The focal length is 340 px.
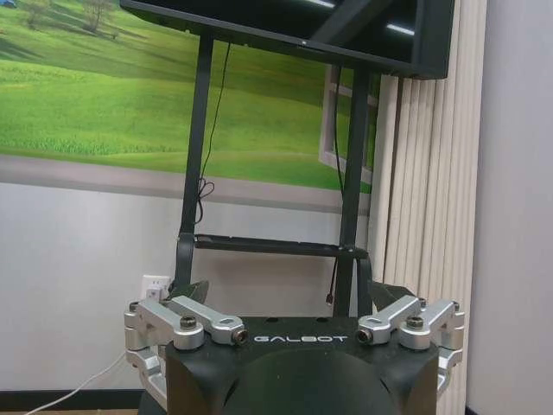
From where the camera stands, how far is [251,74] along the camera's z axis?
1159 millimetres

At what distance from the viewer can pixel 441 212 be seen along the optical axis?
115.0 centimetres

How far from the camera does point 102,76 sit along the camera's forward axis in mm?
1066

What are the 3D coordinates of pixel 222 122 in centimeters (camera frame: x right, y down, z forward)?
(-16.9, -29.7, 114.2)

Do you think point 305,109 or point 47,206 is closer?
point 47,206

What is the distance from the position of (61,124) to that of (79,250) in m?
0.40

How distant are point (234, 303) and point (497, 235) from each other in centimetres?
91.3

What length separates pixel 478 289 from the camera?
46.35 inches

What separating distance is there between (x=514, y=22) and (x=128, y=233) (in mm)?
1461

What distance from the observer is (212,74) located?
1129mm

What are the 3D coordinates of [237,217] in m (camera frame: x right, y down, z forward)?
(-0.121, 0.025, 1.158)

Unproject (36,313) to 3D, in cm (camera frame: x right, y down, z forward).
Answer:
(-73.0, 31.9, 103.7)

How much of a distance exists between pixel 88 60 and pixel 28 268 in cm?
67.5

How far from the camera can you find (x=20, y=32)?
3.340 ft

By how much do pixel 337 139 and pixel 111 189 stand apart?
788mm

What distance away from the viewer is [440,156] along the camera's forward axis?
1.15 meters

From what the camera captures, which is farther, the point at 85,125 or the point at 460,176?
the point at 460,176

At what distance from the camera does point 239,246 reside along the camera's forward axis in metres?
0.86

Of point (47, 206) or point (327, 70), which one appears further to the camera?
point (327, 70)

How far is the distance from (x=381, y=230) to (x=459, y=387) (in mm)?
622

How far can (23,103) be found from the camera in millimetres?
1021
